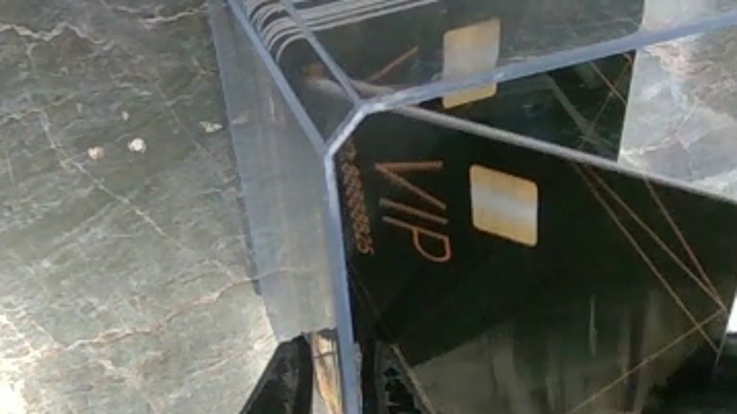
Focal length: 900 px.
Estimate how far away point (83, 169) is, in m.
0.158
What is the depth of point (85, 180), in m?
0.160
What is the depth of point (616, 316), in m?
0.122
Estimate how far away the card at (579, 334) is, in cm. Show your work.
Physical span ≈ 5.4 cm
Edge pixels: (348, 264), (709, 374)
Span in pixels = √((709 − 348)² + (374 − 264)²) = 377 px
Depth = focal length × physical span ÷ span in pixels = 900 × 5.4 ÷ 377 = 12.9 cm
